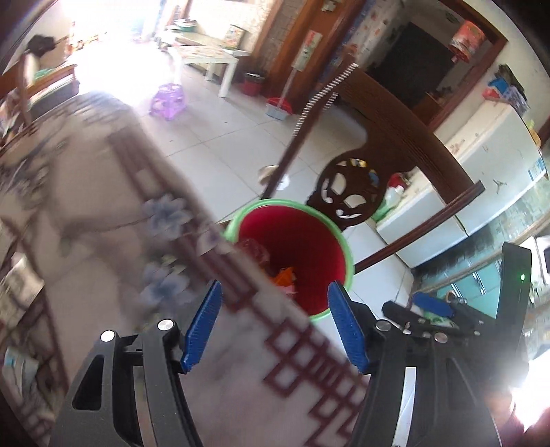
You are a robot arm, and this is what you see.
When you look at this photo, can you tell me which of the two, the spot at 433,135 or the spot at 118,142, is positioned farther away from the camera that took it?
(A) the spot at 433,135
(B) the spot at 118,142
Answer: A
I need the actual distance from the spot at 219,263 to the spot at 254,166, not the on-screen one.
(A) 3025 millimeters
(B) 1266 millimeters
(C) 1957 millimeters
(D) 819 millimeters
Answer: B
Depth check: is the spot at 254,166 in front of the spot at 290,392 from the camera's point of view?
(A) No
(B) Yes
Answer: A
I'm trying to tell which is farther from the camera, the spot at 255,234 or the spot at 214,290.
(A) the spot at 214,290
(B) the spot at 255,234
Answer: B
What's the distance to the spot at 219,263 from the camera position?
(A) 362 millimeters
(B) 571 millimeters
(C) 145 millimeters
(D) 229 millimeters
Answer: D
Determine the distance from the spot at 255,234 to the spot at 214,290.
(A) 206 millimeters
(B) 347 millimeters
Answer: B
